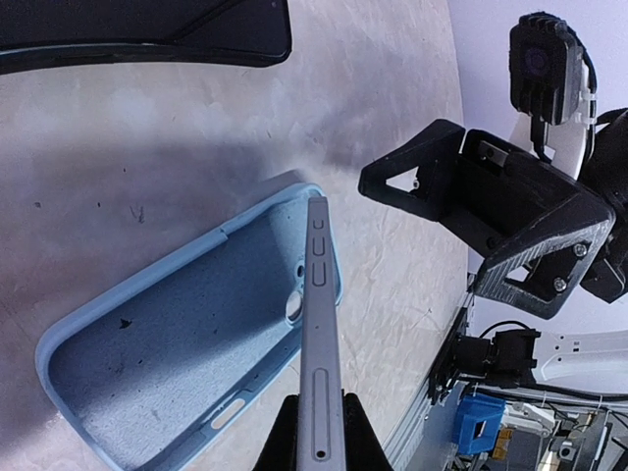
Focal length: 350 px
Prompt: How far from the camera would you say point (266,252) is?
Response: It's roughly 16 centimeters from the lens.

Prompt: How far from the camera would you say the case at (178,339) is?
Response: It's roughly 12 centimeters from the lens.

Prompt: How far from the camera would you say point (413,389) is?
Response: It's roughly 39 centimeters from the lens.

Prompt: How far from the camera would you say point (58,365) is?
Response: It's roughly 8 centimeters from the lens.

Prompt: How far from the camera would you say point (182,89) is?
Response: It's roughly 12 centimeters from the lens.

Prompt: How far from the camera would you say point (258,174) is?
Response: It's roughly 15 centimeters from the lens.

